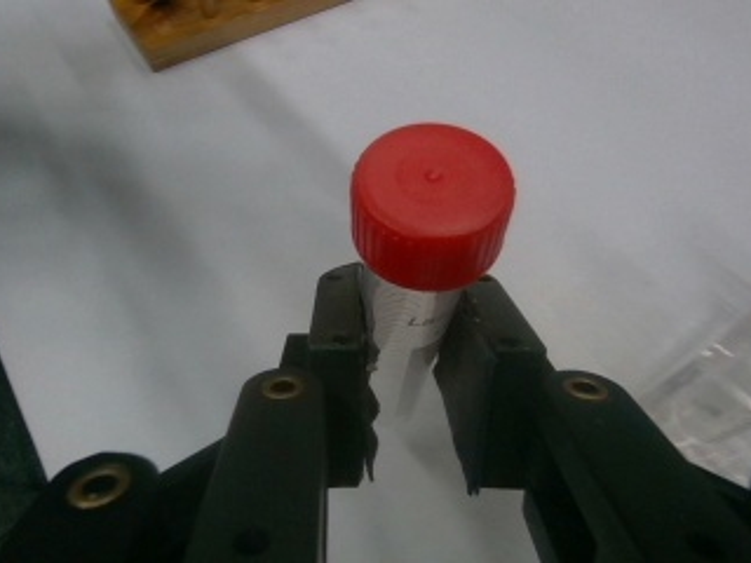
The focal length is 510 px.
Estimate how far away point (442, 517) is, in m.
0.174
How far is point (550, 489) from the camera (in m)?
0.068
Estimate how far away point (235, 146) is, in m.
0.267
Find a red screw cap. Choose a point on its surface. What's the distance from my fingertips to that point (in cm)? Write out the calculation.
Where the fingertips would meet: at (393, 310), depth ≈ 11.2 cm
Red screw cap: at (432, 181), depth ≈ 5.4 cm
Ahead = object depth - fingertip depth = 5.4 - 11.2 = -5.8 cm
Right of the fingertips ≈ 0.0 cm
Down from the fingertips ≈ -1.7 cm
Total distance = √(ahead² + right² + down²) = √((-5.8)² + 0.0² + (-1.7)²) = 6.0 cm
